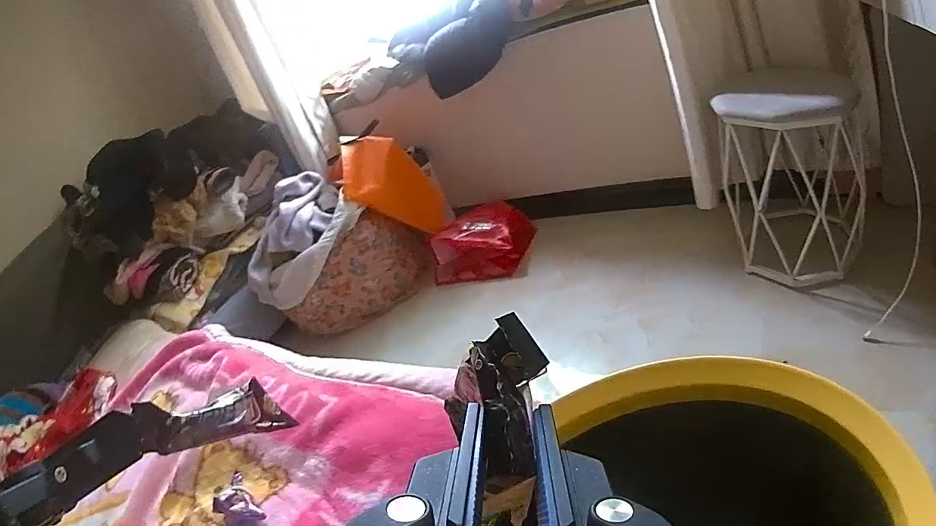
In this image, which is closer: the wrapper at pixel (217, 414) or the orange bag at pixel (391, 187)?
Answer:
wrapper
In this image, which is closer: the pink blanket at pixel (361, 414) or the full laundry basket at pixel (353, 270)?
Answer:
pink blanket
Measure the width of the red bag at pixel (482, 248) from the image. Answer in m.
Answer:
0.35
What's the spatial distance between the orange bag at pixel (391, 187) and the pink blanket at pixel (361, 414)? Answer in m.
Answer:
1.23
Estimate the real-world distance between the full laundry basket at pixel (353, 270) and the wrapper at pixel (217, 414). Answer in m.
Answer:
1.38
Could you estimate how far the red bag at pixel (482, 248) is from the camera? Answer in m.
Answer:
1.50
